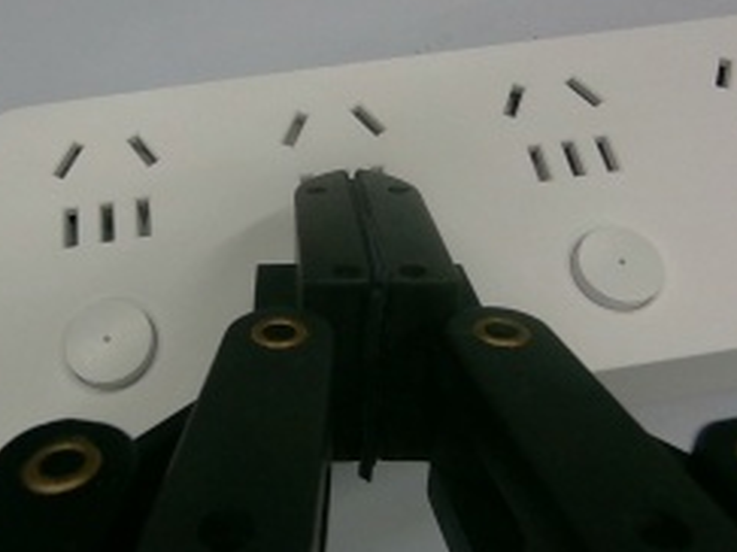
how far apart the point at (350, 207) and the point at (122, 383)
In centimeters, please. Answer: Looks like 4.5 cm.
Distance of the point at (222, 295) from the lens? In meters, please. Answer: It's about 0.109 m away.
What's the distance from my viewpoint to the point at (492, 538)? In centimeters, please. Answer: The depth is 7.0 cm.
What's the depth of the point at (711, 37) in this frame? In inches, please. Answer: I'd estimate 5.5 in.
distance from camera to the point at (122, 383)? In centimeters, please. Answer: Around 10.1 cm.
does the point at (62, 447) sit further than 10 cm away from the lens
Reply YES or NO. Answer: NO.
